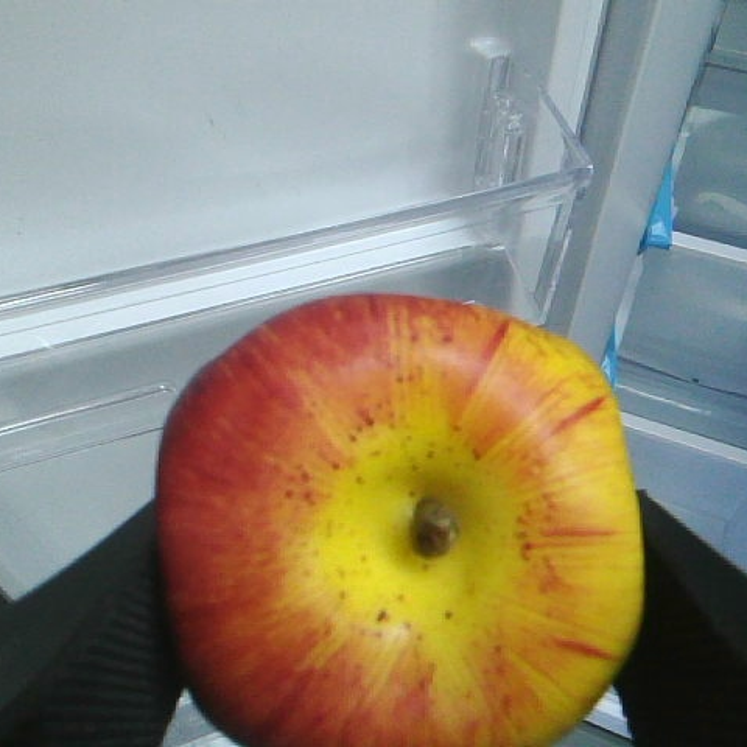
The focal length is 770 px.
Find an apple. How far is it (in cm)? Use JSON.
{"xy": [400, 522], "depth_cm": 9.2}
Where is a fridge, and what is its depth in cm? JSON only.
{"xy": [106, 195], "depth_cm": 32.4}
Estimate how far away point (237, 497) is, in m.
0.091
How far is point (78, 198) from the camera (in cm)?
32.1
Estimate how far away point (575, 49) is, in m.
0.359
